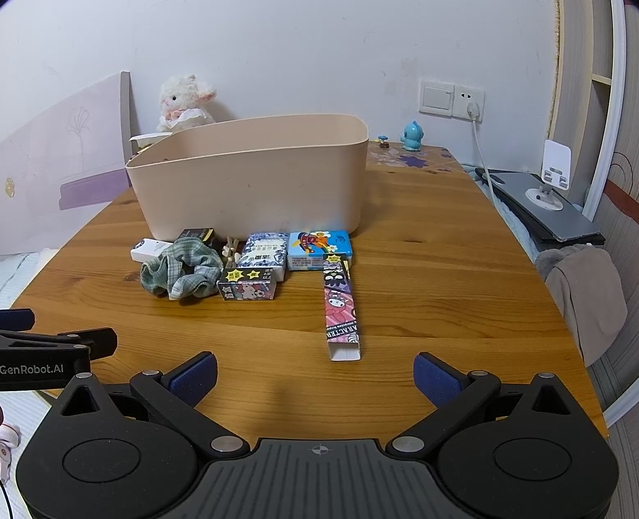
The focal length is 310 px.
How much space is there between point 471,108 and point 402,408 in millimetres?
734

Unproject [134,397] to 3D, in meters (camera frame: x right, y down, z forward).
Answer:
(-0.055, 0.040, 0.073)

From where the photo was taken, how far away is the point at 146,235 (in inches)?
16.11

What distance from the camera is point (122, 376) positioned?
0.215 meters

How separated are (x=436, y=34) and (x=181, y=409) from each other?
2.720 feet

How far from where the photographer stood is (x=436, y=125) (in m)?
0.699

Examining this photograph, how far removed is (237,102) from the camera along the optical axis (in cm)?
71.3

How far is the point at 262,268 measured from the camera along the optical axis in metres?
0.290

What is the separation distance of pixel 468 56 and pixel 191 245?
75.5 cm

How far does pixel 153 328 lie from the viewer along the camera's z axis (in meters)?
0.261

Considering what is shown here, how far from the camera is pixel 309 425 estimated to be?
0.613 feet

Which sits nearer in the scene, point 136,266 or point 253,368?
point 253,368

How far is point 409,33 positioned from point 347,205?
22.47 inches

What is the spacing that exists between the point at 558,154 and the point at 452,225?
390 mm

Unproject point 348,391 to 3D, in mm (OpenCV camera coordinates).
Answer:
(21, 96, 208)

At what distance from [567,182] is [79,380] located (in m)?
0.744

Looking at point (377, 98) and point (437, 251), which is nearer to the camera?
point (437, 251)

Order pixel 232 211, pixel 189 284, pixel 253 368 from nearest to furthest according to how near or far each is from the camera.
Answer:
pixel 253 368
pixel 189 284
pixel 232 211

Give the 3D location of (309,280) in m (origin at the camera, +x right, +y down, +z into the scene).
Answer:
(-0.011, 0.021, 0.310)

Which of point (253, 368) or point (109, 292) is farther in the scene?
point (109, 292)

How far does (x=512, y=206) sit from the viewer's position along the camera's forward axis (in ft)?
1.847

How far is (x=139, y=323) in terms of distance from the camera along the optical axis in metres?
0.267

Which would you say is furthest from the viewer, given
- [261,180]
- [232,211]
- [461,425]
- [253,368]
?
[232,211]
